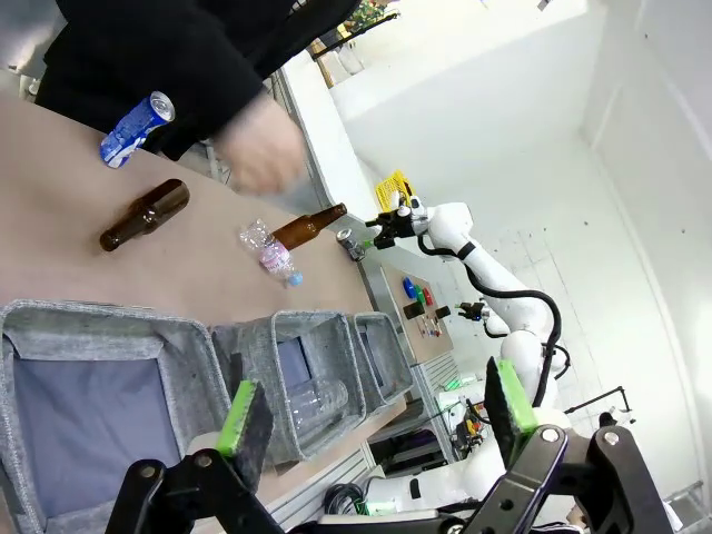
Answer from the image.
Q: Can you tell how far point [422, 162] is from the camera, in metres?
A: 2.840 m
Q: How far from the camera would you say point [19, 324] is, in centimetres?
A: 28.6 cm
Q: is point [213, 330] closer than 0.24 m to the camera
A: no
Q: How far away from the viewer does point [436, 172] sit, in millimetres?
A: 3046 mm
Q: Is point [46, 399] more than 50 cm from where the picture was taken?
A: no
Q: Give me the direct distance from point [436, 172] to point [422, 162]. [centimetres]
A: 25.4 cm
